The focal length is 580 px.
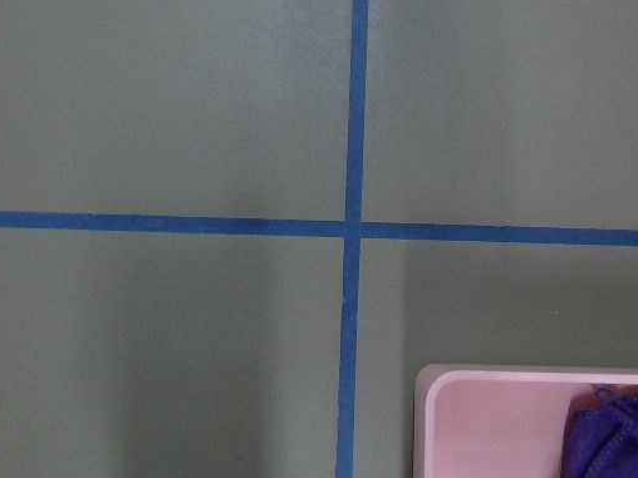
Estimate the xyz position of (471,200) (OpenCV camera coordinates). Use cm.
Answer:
(9.5, -2.4, 35.6)

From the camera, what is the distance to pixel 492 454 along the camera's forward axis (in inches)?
13.36

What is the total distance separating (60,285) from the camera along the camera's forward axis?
36.0 centimetres

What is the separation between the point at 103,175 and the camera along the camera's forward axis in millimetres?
365

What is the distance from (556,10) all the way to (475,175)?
0.389ft

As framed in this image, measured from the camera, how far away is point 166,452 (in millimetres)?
349

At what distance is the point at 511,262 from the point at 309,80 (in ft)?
0.554

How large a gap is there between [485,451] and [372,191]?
172 mm

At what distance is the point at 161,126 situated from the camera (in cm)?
36.7

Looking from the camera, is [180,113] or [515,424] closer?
[515,424]

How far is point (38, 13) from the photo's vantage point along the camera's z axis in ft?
1.231

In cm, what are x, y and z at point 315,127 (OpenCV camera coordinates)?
(-0.2, -6.9, 36.3)

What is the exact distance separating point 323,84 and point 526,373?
0.214 m

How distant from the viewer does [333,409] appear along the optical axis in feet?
1.141

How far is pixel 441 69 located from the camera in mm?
364

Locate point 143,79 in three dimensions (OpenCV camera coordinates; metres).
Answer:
(-0.108, -0.099, 0.370)

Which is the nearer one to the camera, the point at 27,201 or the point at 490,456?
the point at 490,456

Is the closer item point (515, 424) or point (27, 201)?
point (515, 424)

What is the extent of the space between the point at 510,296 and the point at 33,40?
1.100 ft

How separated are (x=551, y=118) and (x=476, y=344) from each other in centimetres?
14.9

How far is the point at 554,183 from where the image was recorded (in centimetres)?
35.5
